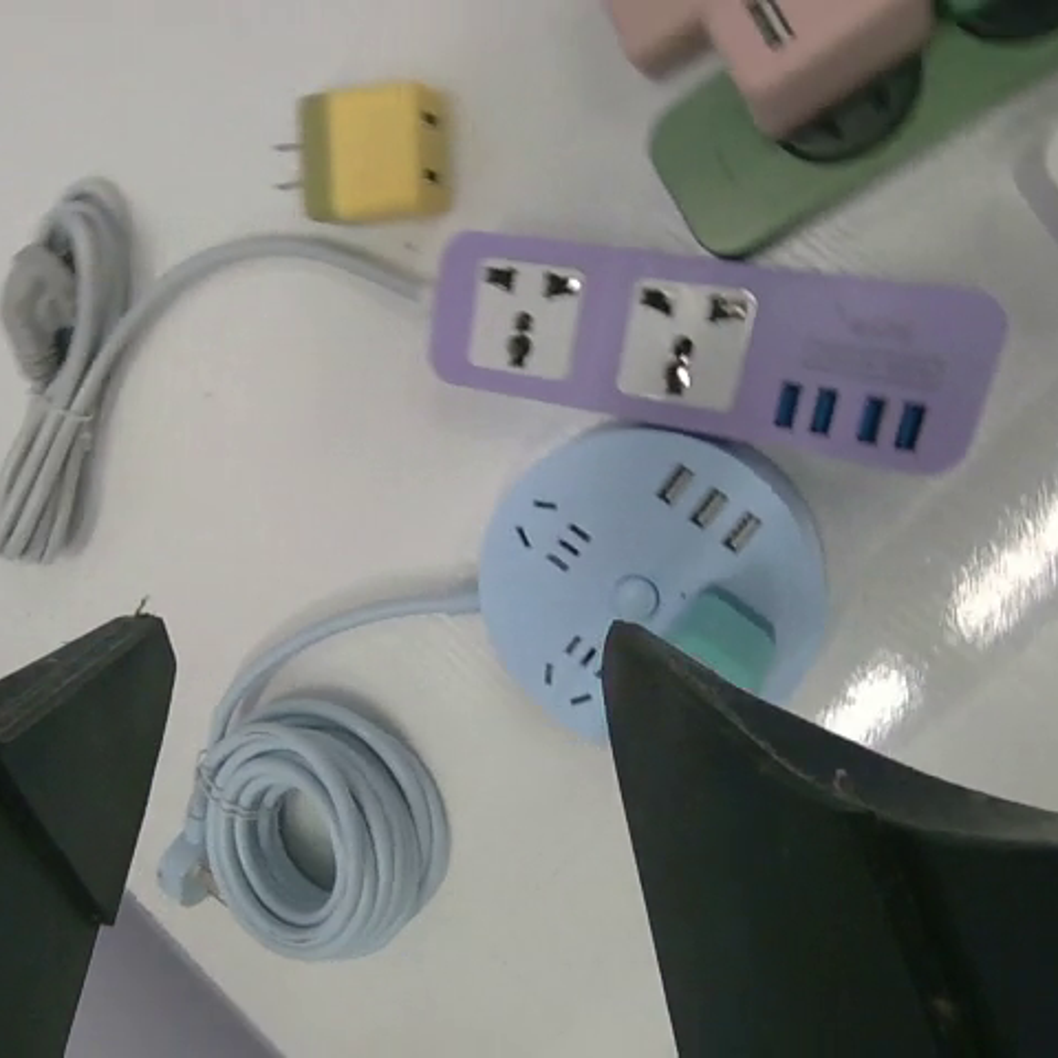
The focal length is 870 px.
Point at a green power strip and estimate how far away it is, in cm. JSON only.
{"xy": [741, 188], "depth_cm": 23.6}
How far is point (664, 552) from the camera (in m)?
0.27
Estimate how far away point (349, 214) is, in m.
0.29
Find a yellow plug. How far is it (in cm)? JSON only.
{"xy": [373, 144], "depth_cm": 28.3}
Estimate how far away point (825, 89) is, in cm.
20.1
